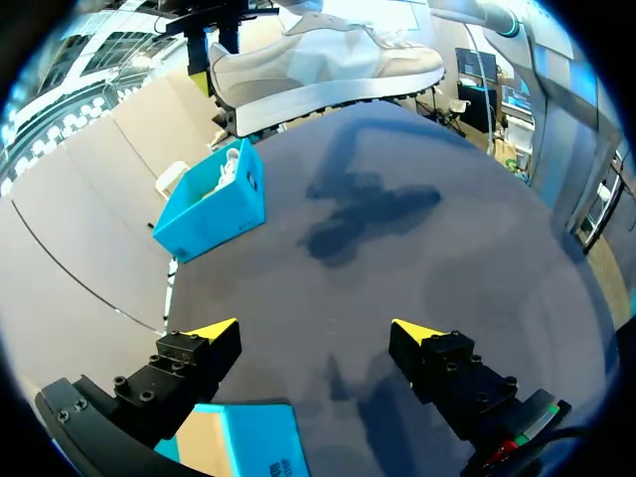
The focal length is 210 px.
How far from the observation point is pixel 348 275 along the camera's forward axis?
347mm

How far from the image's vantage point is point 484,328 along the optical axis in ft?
0.687

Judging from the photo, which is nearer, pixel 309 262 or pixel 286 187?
pixel 309 262

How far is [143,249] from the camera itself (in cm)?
147.4

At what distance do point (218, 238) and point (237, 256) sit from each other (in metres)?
0.090

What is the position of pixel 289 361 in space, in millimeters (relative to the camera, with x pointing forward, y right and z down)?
(287, -40, 181)

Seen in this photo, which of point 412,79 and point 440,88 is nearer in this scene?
point 412,79

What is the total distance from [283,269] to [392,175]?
13.09 inches

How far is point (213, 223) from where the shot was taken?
1.550ft

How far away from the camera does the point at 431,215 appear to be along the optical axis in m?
0.359

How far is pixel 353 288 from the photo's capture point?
0.330m

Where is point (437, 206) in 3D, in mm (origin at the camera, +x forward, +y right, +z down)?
(366, 243, -75)

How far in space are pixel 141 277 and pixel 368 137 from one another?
192.0cm

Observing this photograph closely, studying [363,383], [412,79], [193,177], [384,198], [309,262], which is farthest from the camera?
[193,177]

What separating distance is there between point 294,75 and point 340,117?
0.805 metres

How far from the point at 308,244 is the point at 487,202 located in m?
0.393

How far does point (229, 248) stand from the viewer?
0.503 meters

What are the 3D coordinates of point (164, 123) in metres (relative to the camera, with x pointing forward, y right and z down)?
(1.676, -1.769, -1.403)

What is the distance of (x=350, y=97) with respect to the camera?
0.559ft

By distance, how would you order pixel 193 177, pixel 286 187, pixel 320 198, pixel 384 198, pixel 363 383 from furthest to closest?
1. pixel 193 177
2. pixel 286 187
3. pixel 320 198
4. pixel 384 198
5. pixel 363 383

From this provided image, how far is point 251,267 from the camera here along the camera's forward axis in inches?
17.20

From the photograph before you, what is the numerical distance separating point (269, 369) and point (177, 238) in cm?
40.9
